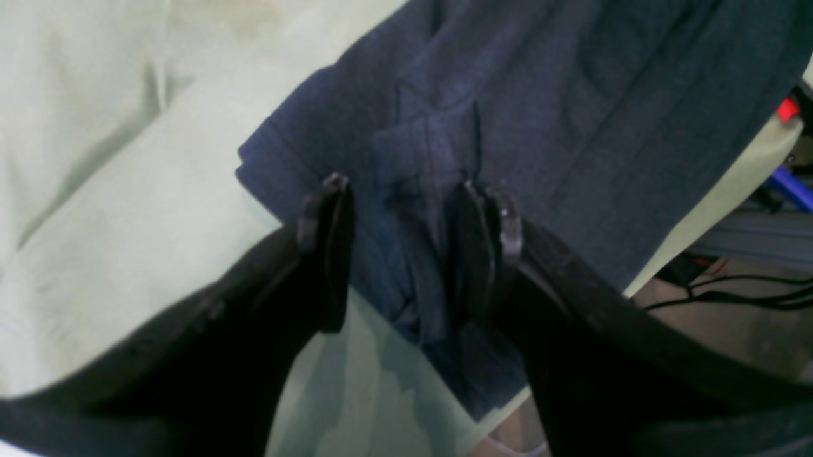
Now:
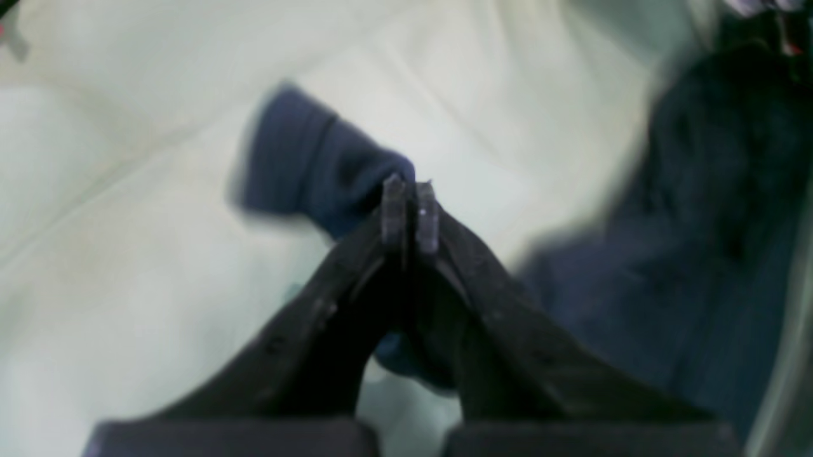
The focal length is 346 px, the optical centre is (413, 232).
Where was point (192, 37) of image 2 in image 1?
out of view
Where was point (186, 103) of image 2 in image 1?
out of view
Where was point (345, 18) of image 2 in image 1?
out of view
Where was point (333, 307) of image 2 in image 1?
on the gripper
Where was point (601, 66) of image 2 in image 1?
out of view
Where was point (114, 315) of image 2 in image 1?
out of view
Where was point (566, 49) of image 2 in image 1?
out of view
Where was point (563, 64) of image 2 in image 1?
out of view
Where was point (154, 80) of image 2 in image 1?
out of view
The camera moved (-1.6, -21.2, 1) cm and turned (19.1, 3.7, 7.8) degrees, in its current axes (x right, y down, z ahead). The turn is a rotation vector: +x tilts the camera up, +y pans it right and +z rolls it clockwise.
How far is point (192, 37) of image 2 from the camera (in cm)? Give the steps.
Match in image 1: out of view, so can't triangulate
Depth by eye ≈ 24.3 cm
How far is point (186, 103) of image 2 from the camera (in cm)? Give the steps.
Match in image 1: out of view, so can't triangulate
Depth by eye ≈ 23.0 cm
